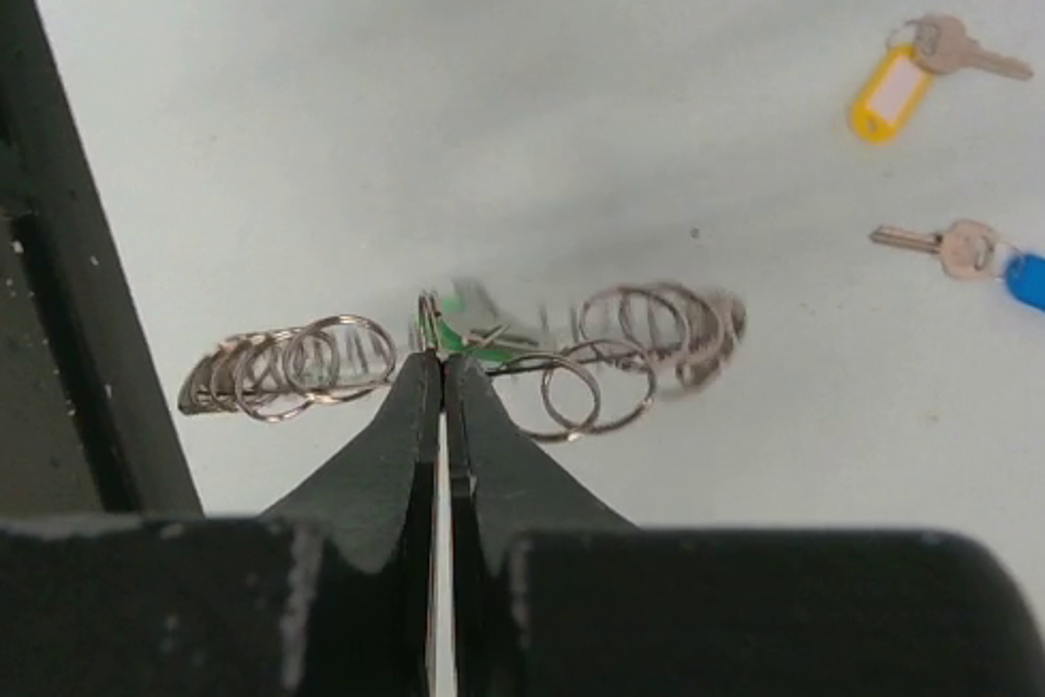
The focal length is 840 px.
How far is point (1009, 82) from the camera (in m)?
0.359
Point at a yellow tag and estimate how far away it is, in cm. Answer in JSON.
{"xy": [900, 82], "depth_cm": 35.6}
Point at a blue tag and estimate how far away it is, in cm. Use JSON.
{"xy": [1043, 285], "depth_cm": 35.5}
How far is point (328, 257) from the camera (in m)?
0.374
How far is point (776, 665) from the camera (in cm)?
3.1
